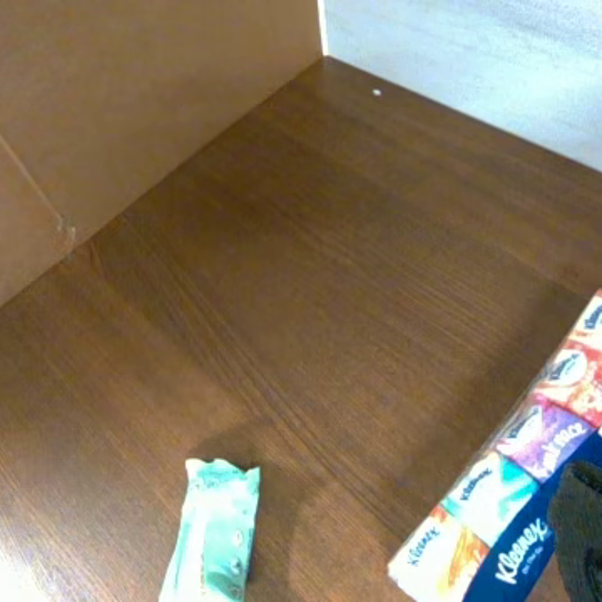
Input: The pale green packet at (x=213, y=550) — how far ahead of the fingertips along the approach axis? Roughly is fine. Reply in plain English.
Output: The forward offset of the pale green packet at (x=213, y=550) from the gripper's fingertips along the tool axis is 8 in.
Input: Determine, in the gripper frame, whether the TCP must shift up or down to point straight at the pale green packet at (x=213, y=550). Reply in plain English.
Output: In gripper coordinates, the vertical direction toward the pale green packet at (x=213, y=550) is down.
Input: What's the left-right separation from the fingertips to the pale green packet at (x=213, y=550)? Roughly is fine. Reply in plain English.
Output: Laterally, the pale green packet at (x=213, y=550) lies away from the gripper tips by 2 in left.
